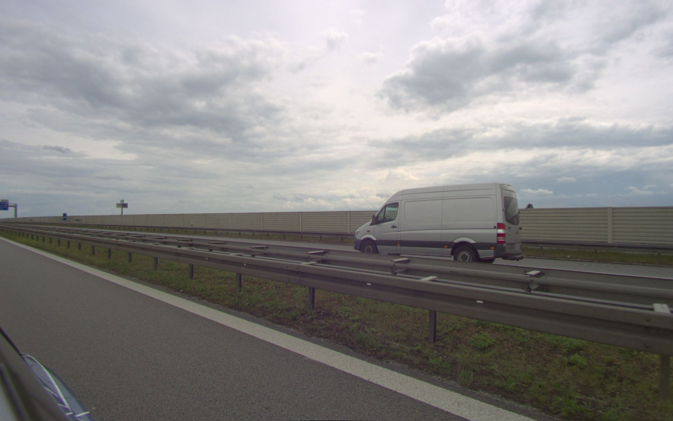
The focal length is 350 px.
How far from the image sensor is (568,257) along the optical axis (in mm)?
8953

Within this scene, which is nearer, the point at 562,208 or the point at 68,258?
the point at 562,208

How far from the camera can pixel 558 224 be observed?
914cm

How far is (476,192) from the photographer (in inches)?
421

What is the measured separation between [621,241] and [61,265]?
15437 millimetres

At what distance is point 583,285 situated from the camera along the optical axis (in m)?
3.99

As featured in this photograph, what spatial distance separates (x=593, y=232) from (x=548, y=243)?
101 cm

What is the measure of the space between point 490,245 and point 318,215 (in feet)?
59.3

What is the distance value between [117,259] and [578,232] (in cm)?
1392

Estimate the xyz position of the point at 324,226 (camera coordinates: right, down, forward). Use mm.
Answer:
(-565, 1277, 27074)

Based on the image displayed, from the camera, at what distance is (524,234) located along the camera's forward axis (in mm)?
9644

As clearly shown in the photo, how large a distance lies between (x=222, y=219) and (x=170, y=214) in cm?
1162

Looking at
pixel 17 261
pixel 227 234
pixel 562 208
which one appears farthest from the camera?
pixel 227 234

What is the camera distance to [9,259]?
12.4 metres

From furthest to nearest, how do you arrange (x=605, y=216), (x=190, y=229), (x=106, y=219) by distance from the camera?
(x=106, y=219) → (x=190, y=229) → (x=605, y=216)

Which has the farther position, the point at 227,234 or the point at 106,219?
the point at 106,219

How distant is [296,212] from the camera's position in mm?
29019

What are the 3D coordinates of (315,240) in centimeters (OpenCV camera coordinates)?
(-116, 223, 2538)

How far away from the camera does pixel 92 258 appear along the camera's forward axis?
12.1 metres

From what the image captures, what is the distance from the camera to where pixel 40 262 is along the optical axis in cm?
1150

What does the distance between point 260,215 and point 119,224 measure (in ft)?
117

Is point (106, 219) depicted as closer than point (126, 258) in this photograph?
No

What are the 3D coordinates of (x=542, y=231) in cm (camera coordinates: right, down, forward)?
(567, 58, 938)
